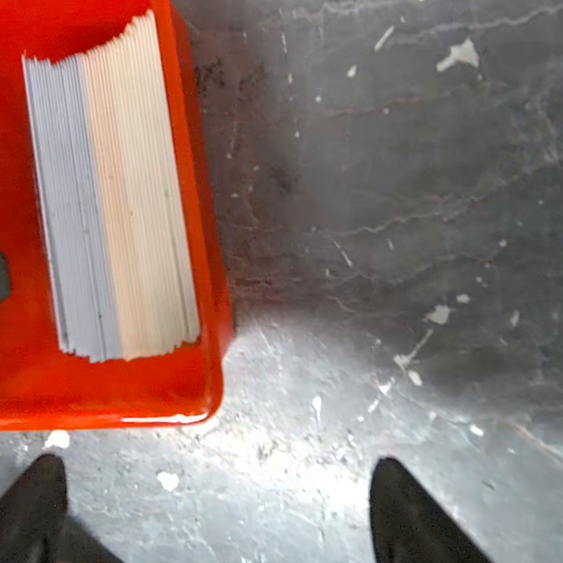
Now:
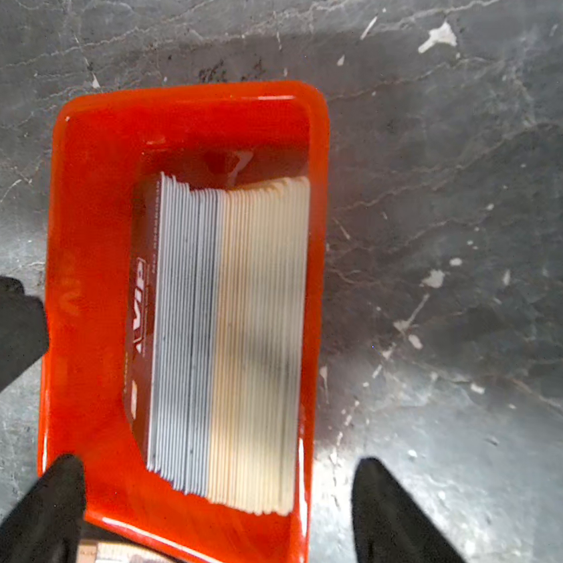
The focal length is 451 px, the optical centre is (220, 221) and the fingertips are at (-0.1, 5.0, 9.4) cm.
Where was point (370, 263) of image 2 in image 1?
[372, 293]
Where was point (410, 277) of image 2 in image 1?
[414, 310]
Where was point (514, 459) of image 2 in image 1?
[509, 504]
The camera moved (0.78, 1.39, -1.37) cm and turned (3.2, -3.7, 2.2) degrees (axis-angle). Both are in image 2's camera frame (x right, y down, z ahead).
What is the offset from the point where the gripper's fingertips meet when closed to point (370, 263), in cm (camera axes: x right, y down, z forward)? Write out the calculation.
In image 1: (372, 293)
Lens distortion: small
Without the rotation = (372, 293) rotated by (-3.2, 3.7, -2.2) degrees = (410, 315)
Shift in y = 315 − 263 = 52 px
Pixels from centre = 315 − 221 = 94 px
Depth = (focal length × move down − pixels from centre × move ahead) / shift = (451 × 1.39 − 94 × (-1.37)) / 52 = (626.89 − (-128.78)) / 52 = 755.67 / 52 = 14.5 cm
Right of the camera = (x − centre x) × depth / focal length = (370 − 220) × 14.5 / 451 = 4.8 cm
Down from the camera = (y − centre y) × depth / focal length = (263 − 221) × 14.5 / 451 = 1.4 cm
Offset = (right, down, depth) − fingertips = (4.8, 1.4, 14.5) − (-0.1, 5.0, 9.4) = (4.9, -3.6, 5.1) cm
Is that point where the fingertips would close? no
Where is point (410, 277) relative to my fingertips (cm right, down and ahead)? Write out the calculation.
In image 1: (414, 310)
Lens distortion: small
Without the rotation = (414, 310) rotated by (-3.2, 3.7, -2.2) degrees = (456, 331)
Shift in y = 331 − 277 = 54 px
Pixels from centre = 331 − 221 = 110 px
Depth = (focal length × move down − pixels from centre × move ahead) / shift = (451 × 1.39 − 110 × (-1.37)) / 54 = (626.89 − (-150.7)) / 54 = 777.59 / 54 = 14.4 cm
Right of the camera = (x − centre x) × depth / focal length = (410 − 220) × 14.4 / 451 = 6.1 cm
Down from the camera = (y − centre y) × depth / focal length = (277 − 221) × 14.4 / 451 = 1.8 cm
Offset = (right, down, depth) − fingertips = (6.1, 1.8, 14.4) − (-0.1, 5.0, 9.4) = (6.2, -3.2, 5.0) cm
Is that point where the fingertips would close? no
